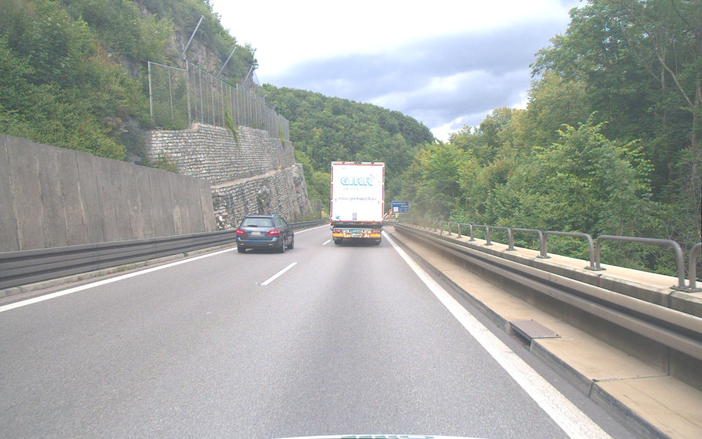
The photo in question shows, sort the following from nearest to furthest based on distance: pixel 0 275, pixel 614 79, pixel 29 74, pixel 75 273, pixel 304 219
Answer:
pixel 0 275, pixel 75 273, pixel 29 74, pixel 614 79, pixel 304 219

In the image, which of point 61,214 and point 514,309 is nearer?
point 514,309

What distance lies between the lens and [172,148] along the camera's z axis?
28827 mm

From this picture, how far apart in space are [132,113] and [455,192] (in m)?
30.8

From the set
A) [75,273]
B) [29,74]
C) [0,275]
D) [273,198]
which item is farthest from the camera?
[273,198]

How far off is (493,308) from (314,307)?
2868 mm

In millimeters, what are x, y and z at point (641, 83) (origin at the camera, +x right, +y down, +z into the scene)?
(16920, -7482, 35134)

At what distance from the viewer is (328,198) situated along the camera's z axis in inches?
1080

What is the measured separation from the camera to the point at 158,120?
29.0 m

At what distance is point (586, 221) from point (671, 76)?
11.2 metres

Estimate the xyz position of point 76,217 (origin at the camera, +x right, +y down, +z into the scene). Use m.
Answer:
(-7.06, 0.03, 14.90)

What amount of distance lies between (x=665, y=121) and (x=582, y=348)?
30527 mm

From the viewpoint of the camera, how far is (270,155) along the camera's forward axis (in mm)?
57255

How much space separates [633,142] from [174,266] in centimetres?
2663

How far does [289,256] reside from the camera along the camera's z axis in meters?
21.3

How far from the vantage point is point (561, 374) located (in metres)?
5.71

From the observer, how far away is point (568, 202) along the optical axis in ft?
89.7

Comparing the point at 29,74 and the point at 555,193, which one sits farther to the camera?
the point at 555,193

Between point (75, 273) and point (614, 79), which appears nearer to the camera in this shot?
point (75, 273)

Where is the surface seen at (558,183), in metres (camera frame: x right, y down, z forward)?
(9.64, -1.48, 28.15)

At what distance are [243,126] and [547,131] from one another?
26887 mm

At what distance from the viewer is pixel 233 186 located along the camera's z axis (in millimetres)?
34126

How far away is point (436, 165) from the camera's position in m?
57.6
